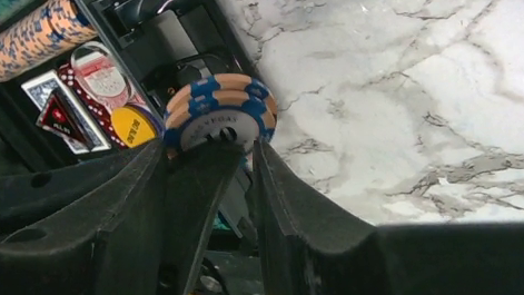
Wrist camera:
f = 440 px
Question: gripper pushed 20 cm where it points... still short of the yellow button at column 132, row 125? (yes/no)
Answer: no

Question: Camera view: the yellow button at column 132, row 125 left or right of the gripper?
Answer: From what I can see, left.

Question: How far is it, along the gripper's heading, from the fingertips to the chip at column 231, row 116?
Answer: The chip at column 231, row 116: 0.8 cm.

